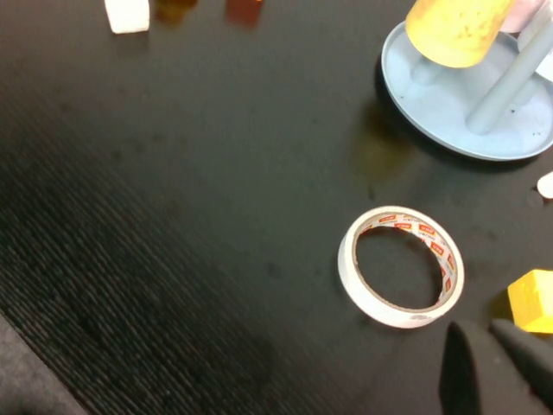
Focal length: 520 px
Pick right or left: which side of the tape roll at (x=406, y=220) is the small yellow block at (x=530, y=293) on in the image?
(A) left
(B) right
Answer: B
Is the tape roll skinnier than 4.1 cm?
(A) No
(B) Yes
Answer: A
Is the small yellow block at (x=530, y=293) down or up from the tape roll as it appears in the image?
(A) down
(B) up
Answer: A
